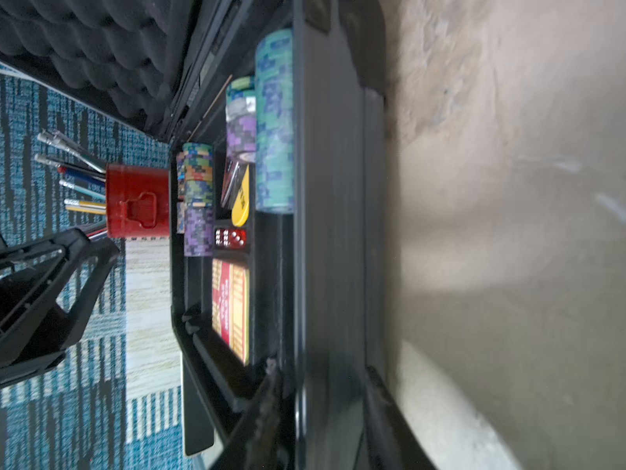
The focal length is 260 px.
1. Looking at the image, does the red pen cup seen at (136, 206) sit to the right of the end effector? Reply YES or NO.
NO
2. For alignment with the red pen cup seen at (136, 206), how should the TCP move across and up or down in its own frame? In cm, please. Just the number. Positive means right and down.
[-23.0, 2.8]
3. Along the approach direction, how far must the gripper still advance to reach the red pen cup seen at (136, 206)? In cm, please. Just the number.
23.8
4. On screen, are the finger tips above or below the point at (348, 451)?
above
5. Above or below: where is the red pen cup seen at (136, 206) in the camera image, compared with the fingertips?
above
